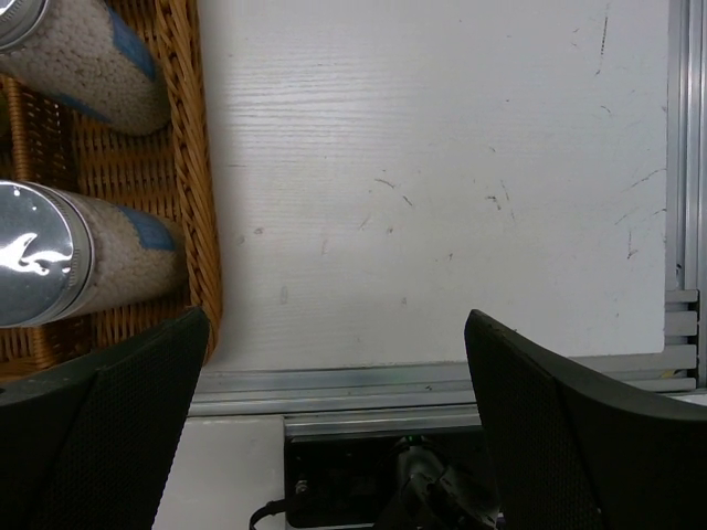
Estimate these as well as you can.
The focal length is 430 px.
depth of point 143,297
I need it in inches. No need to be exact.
Looks like 10 inches.
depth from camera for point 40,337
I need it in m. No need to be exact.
About 0.25 metres.
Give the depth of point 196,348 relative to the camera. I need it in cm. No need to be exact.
The camera is 14 centimetres from point 196,348.
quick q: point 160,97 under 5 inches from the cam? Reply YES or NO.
NO.
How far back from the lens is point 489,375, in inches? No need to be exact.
Roughly 5 inches from the viewpoint.
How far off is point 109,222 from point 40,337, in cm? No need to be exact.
~11 centimetres
